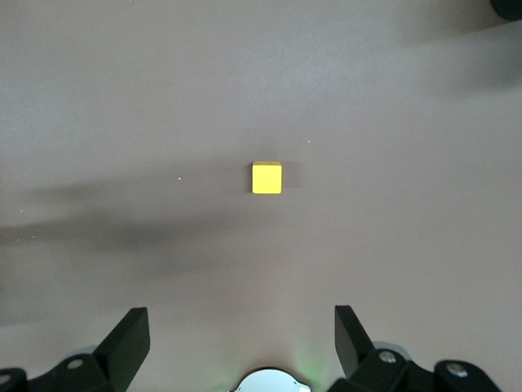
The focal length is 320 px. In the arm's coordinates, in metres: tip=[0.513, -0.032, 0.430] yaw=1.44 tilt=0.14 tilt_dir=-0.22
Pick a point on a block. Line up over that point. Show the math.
Block: pixel (267, 171)
Where the gripper would land: (257, 175)
Gap right in the image: about 0.017 m
Gap up in the image: about 0.006 m
Image right, in the arm's axes = (cos(yaw), sin(yaw)) = (cos(1.44), sin(1.44)) = (0.130, 0.991)
Image up, in the arm's axes = (-sin(yaw), cos(yaw)) = (-0.991, 0.130)
Move = gap right * image right + gap up * image up = 0.017 * (0.130, 0.991) + 0.006 * (-0.991, 0.130) = (-0.004, 0.018) m
Target = tip + move = (0.513, -0.032) + (-0.004, 0.018) = (0.509, -0.014) m
Length of the move = sqrt((-0.004)^2 + 0.018^2) = 0.018 m
Lined up before the move (within 0.02 m)? 0.018 < 0.02, so yes
